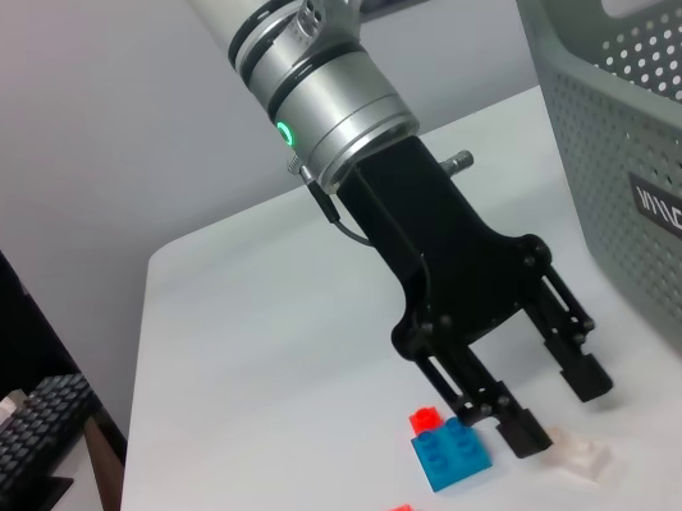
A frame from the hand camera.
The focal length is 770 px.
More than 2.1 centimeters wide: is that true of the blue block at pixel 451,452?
Yes
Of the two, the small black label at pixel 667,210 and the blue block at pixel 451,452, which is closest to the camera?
I'd say the small black label.
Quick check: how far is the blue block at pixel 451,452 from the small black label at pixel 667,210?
The distance is about 16.0 centimeters.
